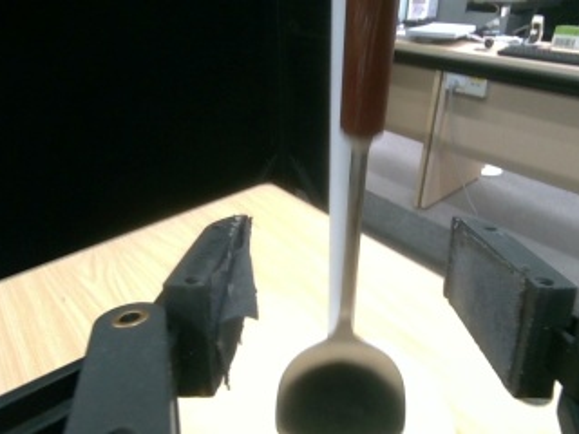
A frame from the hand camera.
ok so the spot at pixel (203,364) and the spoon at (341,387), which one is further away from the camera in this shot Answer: The spoon at (341,387).
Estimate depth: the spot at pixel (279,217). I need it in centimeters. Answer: 66.2 cm.
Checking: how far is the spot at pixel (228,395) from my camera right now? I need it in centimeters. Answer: 38.8 cm.
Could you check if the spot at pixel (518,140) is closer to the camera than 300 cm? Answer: Yep.
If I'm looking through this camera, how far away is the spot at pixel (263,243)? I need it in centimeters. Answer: 60.1 cm.
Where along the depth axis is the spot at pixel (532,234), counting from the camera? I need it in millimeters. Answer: 1936 mm.
